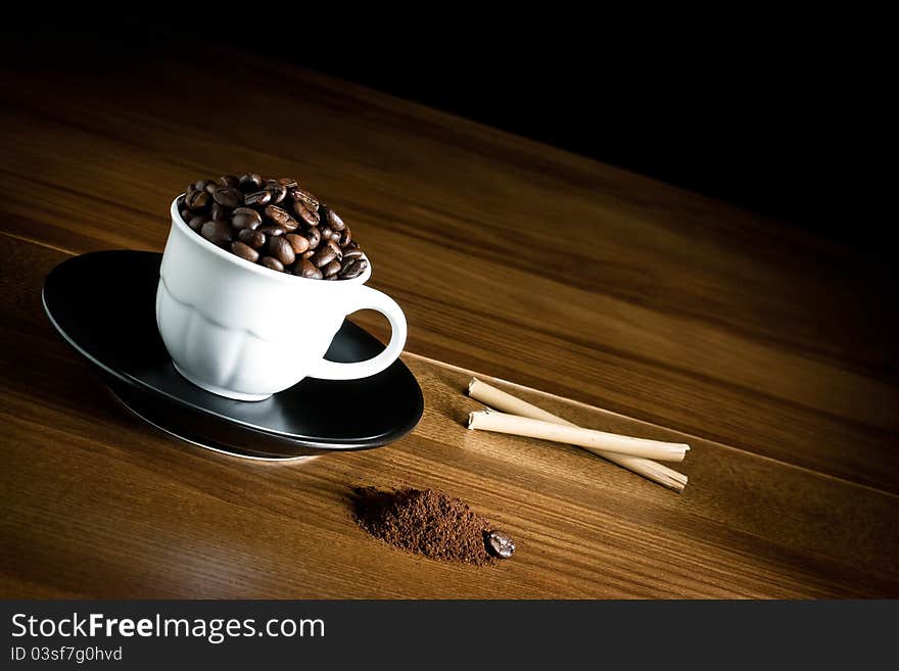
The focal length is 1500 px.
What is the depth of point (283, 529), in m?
0.558
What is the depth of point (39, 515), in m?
0.518
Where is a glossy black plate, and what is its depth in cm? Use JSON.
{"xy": [205, 417], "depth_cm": 55.8}
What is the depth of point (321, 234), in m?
0.570
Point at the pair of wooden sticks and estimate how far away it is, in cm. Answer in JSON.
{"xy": [576, 435], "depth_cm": 67.4}
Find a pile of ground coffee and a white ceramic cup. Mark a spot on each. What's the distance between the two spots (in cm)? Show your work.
Pile of ground coffee: pixel (425, 524), depth ≈ 57.9 cm
White ceramic cup: pixel (256, 321), depth ≈ 55.9 cm
Gap in the image plane ≈ 10.0 cm
Depth gap = 57.9 - 55.9 = 2.0 cm
Total distance = √(gap in the image plane² + depth gap²) = √(10.0² + 2.0²) = 10.2 cm
